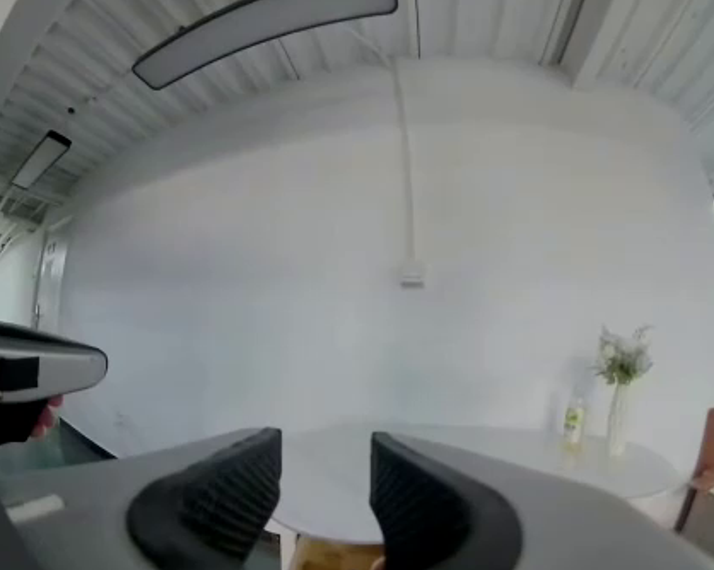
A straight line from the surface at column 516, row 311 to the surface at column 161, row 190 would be 210 cm long.
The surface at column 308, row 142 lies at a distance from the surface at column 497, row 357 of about 131 cm.
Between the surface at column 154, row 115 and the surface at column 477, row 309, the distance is 243 cm.
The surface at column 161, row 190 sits 140 cm from the camera.
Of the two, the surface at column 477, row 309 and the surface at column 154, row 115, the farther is the surface at column 154, row 115.
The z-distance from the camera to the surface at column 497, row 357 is 91 cm.
